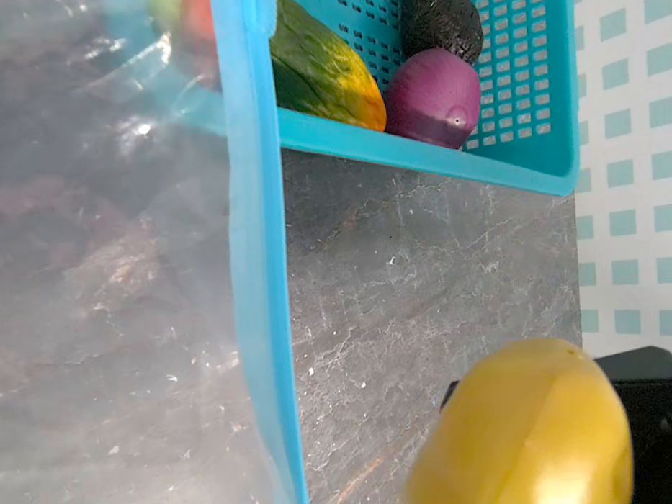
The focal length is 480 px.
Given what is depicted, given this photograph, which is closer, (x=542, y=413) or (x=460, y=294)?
(x=542, y=413)

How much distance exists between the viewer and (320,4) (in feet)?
1.15

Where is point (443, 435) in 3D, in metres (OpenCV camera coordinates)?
(0.030, 0.048, 0.134)

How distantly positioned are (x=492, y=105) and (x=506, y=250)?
16.3 centimetres

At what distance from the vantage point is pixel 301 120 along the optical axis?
0.19 meters

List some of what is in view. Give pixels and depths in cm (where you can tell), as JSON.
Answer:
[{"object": "purple onion", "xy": [433, 99], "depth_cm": 34.6}, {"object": "light-blue zipper strip", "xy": [260, 246]}, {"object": "green-yellow cucumber", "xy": [321, 70], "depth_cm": 28.2}]

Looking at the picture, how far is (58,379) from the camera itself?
0.21 m

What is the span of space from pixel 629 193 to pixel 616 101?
113mm

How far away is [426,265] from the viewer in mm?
420

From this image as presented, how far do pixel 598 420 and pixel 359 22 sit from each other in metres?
0.33

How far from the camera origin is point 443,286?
0.44 m

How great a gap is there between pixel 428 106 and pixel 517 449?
267 millimetres

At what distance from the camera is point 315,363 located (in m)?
0.33

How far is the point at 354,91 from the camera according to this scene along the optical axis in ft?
0.98

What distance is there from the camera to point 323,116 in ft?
0.96

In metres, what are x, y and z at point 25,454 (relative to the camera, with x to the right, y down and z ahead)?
(-0.139, 0.085, 0.201)

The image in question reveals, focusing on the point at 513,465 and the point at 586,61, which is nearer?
the point at 513,465

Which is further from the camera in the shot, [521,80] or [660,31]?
[660,31]
